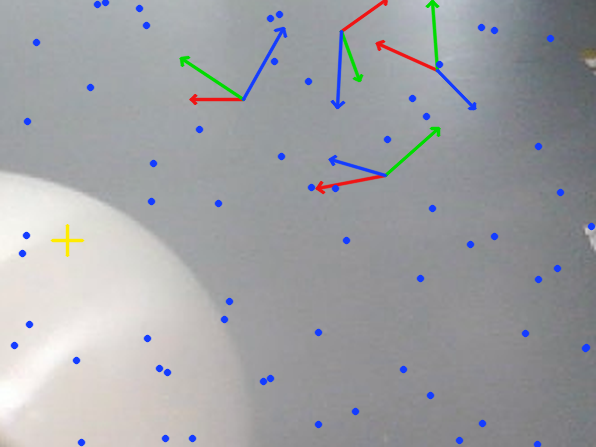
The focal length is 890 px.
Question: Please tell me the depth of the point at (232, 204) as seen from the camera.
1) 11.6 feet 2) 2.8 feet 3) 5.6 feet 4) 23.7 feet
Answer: 3

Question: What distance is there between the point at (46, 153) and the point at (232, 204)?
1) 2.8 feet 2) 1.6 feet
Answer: 2

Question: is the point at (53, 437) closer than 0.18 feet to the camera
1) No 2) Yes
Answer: 1

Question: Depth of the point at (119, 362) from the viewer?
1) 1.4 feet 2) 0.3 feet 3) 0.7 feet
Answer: 2

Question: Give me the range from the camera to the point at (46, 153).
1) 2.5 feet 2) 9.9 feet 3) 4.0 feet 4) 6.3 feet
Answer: 4

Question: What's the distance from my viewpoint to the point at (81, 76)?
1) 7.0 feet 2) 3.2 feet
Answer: 1

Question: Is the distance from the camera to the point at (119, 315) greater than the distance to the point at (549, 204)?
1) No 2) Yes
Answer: 1

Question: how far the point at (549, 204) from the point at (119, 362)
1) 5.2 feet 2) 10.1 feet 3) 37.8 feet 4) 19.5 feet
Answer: 1

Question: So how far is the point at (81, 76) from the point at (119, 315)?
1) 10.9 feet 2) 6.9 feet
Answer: 2

